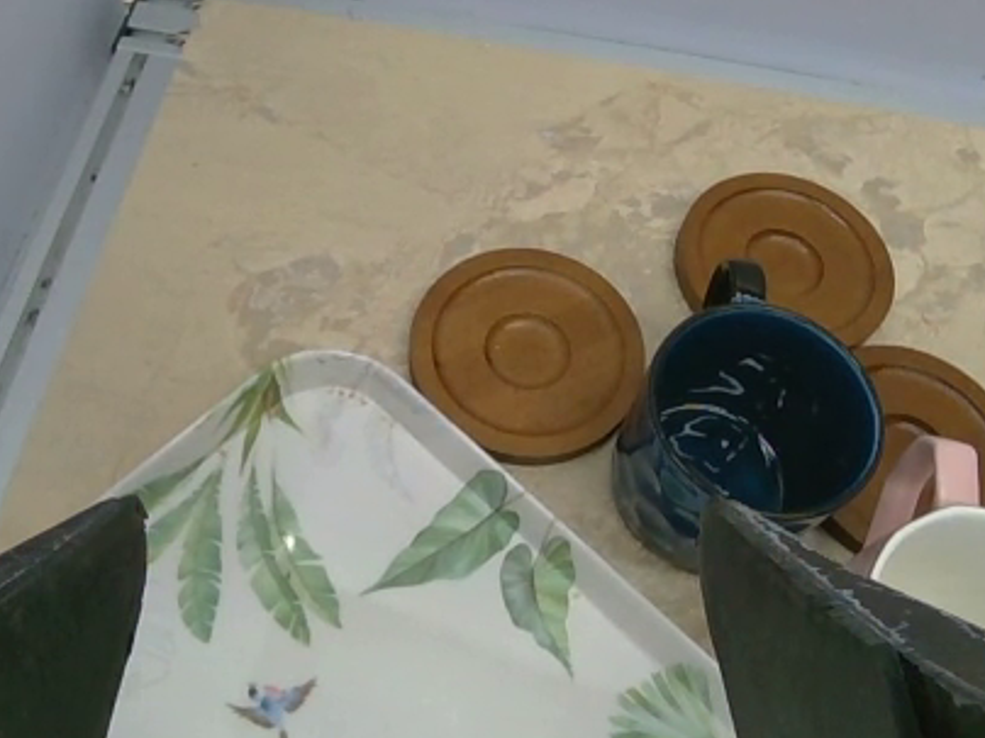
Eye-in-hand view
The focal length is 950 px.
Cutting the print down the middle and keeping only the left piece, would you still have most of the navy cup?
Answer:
no
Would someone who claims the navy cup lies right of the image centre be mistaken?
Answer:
no
